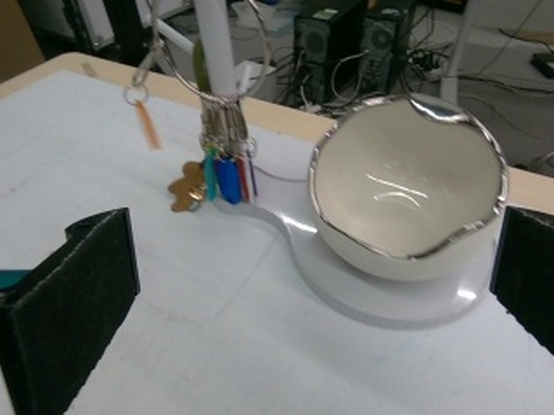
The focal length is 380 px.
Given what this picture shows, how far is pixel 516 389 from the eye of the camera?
238 millimetres

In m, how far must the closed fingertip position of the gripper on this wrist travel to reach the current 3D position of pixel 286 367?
0.173

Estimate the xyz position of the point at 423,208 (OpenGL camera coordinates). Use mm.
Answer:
(116, -1, -298)

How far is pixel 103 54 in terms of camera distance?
6.621 ft

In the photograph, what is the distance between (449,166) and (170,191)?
251mm

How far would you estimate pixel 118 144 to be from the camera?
43.5 centimetres

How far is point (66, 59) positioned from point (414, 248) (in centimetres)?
66.4

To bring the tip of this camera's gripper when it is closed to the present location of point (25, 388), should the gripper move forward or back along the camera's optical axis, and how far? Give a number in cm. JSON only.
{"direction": "back", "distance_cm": 5.8}

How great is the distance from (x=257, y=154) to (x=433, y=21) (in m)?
2.140

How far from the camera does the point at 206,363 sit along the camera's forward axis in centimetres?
25.6

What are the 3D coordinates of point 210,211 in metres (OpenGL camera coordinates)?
(-0.063, -0.004, -0.355)

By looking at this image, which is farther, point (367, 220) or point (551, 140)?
point (551, 140)

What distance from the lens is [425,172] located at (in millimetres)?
295

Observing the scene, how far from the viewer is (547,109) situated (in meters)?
1.580

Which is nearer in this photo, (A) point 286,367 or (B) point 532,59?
(A) point 286,367

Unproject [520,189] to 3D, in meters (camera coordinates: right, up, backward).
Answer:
(0.240, 0.018, -0.371)

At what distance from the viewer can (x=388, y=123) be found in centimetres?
28.5

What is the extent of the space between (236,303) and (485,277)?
18.7cm

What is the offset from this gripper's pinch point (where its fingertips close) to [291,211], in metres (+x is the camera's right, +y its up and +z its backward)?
(0.005, 0.003, -0.220)

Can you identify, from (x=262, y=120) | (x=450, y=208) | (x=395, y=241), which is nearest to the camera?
(x=450, y=208)

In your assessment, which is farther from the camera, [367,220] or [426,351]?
[367,220]

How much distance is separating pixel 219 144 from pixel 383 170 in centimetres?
13.4

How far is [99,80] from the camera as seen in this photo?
0.547 meters

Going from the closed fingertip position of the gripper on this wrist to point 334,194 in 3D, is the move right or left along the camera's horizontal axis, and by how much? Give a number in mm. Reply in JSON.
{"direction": "right", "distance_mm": 37}

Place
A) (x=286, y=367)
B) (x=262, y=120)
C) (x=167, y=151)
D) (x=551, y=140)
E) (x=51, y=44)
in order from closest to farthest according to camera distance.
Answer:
(x=286, y=367)
(x=167, y=151)
(x=262, y=120)
(x=551, y=140)
(x=51, y=44)

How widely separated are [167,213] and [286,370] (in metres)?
0.183

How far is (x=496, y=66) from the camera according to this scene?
1.844 metres
